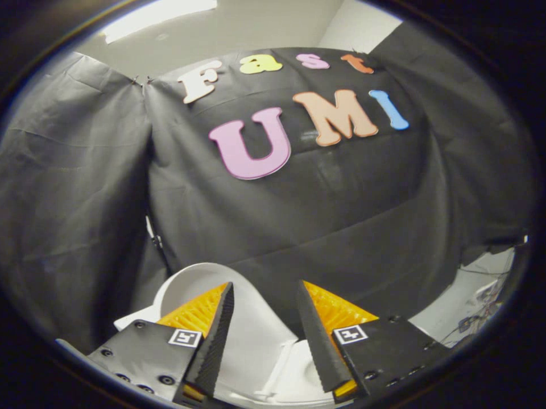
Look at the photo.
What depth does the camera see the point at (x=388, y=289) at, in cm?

Around 60.6 cm.

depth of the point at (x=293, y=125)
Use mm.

Its depth is about 664 mm.

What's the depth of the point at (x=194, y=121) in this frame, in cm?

The camera is 68.1 cm from the point at (x=194, y=121).

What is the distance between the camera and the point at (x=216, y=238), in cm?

Its depth is about 63.6 cm.

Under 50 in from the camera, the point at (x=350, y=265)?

Yes

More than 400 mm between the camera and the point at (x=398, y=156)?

Yes

